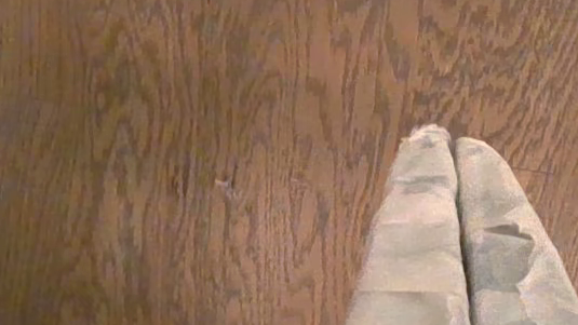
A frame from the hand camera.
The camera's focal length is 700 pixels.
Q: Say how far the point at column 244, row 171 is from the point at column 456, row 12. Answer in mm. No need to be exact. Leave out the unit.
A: 211
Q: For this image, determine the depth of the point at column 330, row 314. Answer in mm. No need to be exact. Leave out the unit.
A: 559
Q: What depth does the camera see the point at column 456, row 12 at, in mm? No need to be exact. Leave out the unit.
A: 548
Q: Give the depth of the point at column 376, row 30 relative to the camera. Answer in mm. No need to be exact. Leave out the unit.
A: 556
